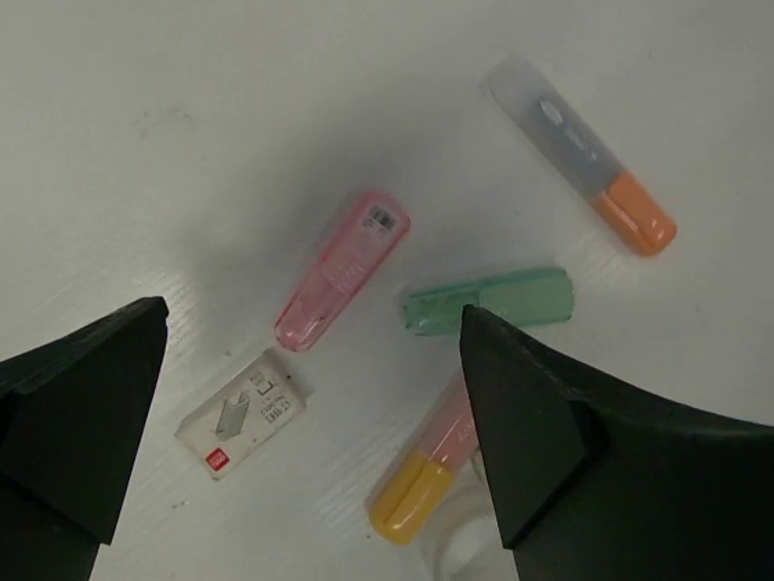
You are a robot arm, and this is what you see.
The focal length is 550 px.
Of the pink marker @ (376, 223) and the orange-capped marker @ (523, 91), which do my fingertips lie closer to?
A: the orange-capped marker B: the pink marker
B: the pink marker
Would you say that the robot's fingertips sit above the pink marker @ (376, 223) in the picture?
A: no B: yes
A: no
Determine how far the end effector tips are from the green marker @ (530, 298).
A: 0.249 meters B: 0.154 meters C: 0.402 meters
B: 0.154 meters
